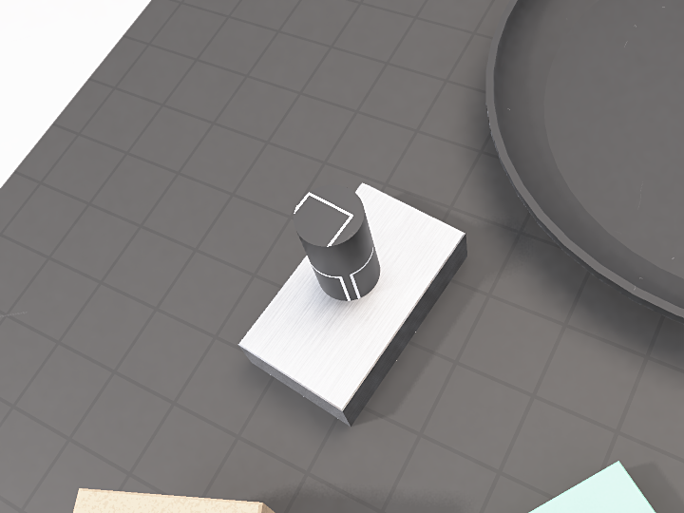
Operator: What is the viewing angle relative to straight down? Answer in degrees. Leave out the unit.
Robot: 30
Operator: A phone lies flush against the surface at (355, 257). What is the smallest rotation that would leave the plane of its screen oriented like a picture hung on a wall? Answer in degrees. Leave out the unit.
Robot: 0
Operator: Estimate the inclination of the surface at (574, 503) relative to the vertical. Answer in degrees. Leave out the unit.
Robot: 90
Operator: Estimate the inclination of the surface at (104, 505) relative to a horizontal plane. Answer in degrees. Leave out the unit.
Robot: 0
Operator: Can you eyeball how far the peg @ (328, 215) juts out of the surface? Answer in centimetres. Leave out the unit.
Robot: 4.0
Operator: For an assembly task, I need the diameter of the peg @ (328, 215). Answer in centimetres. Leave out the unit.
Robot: 2.3
